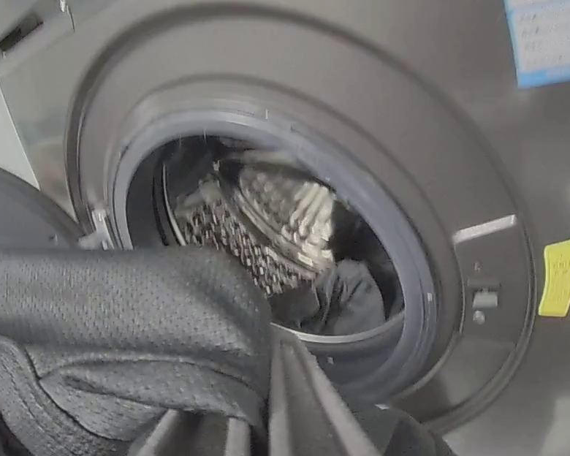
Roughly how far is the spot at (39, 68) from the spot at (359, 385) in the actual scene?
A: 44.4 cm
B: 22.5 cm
A
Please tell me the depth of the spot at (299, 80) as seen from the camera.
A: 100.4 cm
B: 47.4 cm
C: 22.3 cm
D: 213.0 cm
C
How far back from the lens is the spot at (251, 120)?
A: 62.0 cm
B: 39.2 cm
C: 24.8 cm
C
